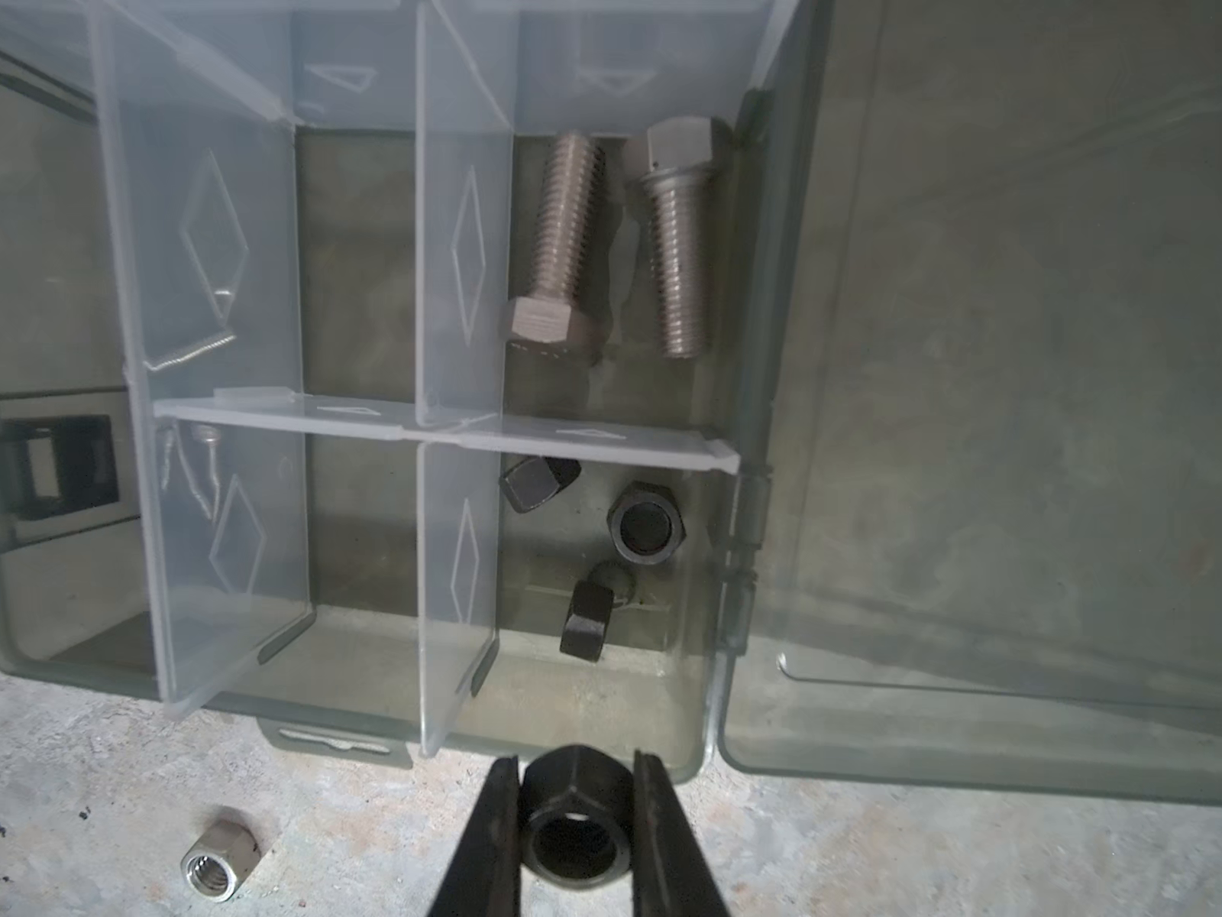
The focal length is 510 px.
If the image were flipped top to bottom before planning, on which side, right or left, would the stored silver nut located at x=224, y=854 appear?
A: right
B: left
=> B
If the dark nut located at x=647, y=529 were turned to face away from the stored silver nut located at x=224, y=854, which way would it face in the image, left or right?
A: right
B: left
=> A
